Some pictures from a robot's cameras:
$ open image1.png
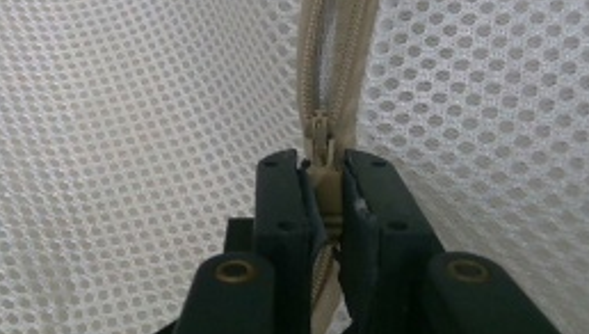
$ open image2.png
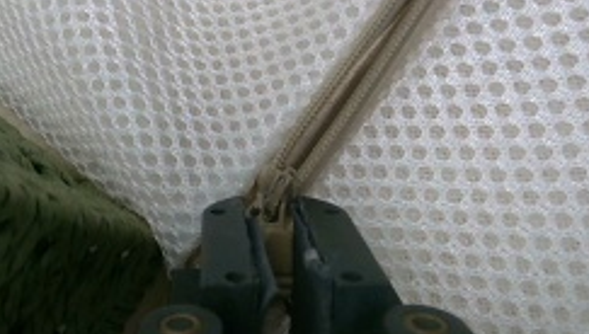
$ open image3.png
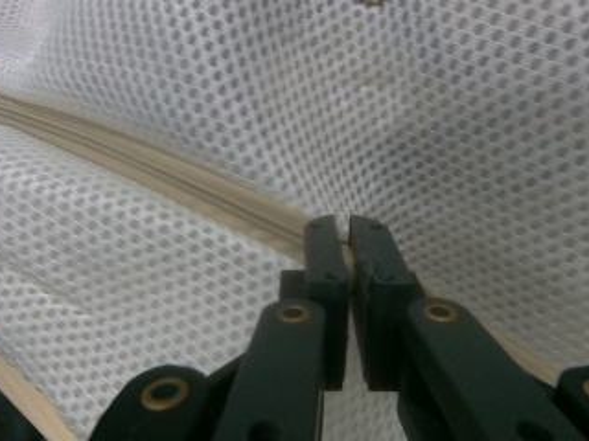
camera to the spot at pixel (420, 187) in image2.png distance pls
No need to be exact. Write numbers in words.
one hundred five millimetres
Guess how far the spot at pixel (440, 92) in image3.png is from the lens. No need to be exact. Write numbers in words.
one hundred thirteen millimetres
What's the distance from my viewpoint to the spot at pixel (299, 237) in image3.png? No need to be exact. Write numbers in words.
one hundred eight millimetres
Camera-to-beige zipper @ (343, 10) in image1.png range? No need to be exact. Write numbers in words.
one hundred seven millimetres
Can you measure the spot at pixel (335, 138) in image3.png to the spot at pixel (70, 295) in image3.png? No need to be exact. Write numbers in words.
ninety-two millimetres
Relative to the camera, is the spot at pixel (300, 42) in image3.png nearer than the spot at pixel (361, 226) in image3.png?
no
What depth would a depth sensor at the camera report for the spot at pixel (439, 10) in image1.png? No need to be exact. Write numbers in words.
one hundred four millimetres
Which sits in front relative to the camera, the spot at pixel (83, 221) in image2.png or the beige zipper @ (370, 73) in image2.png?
the spot at pixel (83, 221) in image2.png
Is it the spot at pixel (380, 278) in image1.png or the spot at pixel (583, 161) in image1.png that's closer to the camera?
the spot at pixel (380, 278) in image1.png
